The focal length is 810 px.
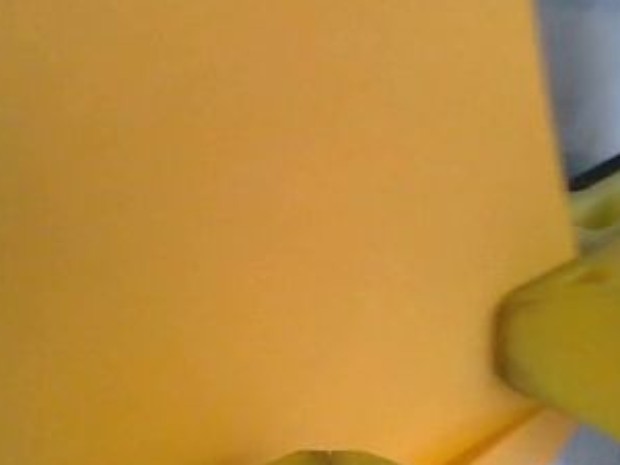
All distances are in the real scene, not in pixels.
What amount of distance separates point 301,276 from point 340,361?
0.01 metres

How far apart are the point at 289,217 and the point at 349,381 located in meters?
0.03

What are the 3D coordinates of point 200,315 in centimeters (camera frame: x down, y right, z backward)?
(0.9, -1.2, -8.7)

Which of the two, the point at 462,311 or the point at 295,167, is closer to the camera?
the point at 295,167

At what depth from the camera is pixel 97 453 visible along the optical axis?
83 mm

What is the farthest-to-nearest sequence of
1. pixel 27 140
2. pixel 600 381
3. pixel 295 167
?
1. pixel 600 381
2. pixel 295 167
3. pixel 27 140

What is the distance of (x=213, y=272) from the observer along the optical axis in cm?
8.7

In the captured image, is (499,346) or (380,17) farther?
(499,346)

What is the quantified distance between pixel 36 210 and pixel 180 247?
0.64 inches

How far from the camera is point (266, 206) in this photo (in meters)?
0.09

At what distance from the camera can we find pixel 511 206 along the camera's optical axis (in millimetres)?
117

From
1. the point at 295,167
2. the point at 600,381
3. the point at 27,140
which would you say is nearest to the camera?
the point at 27,140

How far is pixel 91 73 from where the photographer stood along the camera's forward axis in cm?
7.2

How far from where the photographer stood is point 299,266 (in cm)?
9.5

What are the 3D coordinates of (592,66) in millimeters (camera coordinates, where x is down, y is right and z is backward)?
(-41, 70, -197)

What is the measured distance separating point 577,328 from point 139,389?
0.06 m

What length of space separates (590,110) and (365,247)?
0.12m

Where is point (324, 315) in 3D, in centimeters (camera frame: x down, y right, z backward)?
(1.0, 0.2, -9.9)

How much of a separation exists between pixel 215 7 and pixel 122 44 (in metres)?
0.01

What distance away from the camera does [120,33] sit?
2.87 inches

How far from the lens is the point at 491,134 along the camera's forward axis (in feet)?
0.36

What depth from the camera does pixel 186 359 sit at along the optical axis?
0.09 meters

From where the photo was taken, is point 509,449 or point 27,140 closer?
point 27,140
